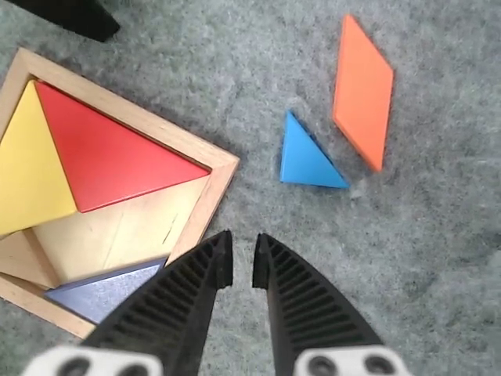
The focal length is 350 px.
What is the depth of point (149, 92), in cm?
17.9
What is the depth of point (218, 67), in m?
0.176
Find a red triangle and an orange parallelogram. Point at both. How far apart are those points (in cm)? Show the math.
Red triangle: pixel (110, 157), depth ≈ 17.2 cm
Orange parallelogram: pixel (362, 89), depth ≈ 16.6 cm
Offset in the image plane ≈ 12.4 cm
Depth offset = 17.2 - 16.6 = 0.6 cm
Distance = sqrt(offset in the image plane^2 + depth offset^2) = sqrt(12.4^2 + 0.6^2) = 12.4 cm
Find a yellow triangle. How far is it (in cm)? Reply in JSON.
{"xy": [27, 173], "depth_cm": 17.3}
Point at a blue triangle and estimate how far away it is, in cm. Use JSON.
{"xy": [307, 160], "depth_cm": 17.1}
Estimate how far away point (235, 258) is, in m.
0.185
